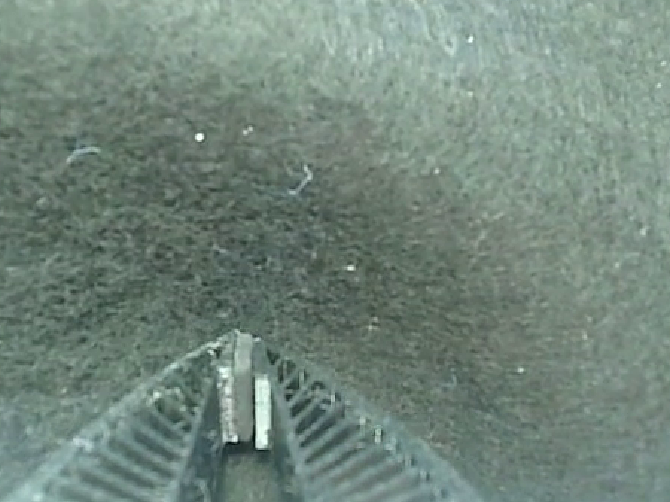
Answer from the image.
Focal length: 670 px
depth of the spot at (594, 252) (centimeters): 14.9
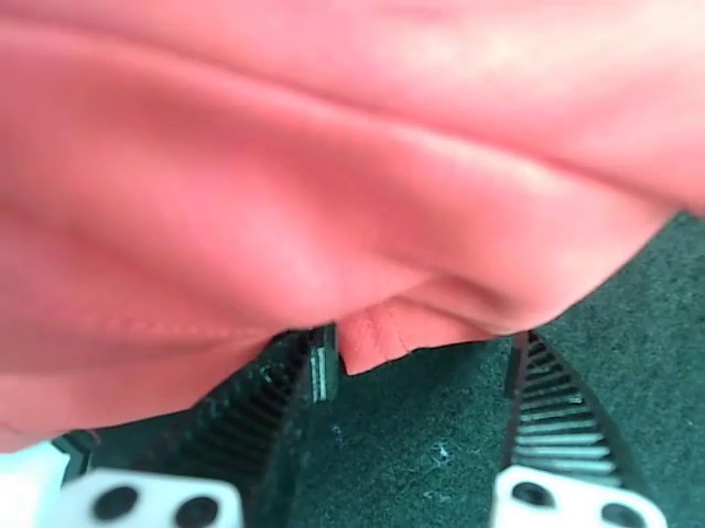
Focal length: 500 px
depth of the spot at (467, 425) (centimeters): 15.4
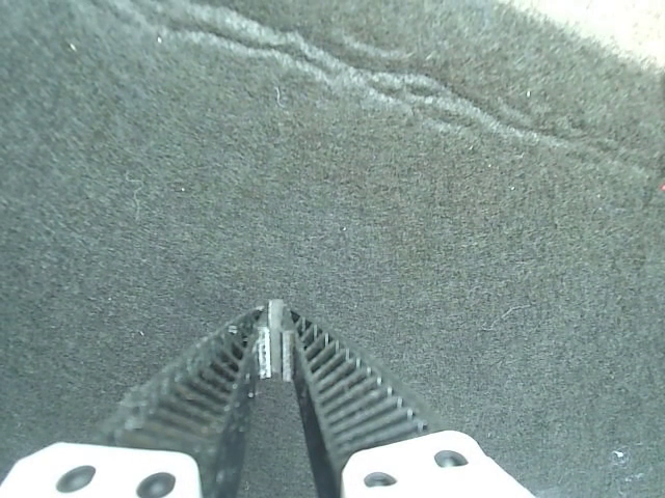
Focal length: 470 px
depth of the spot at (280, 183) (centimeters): 16.4
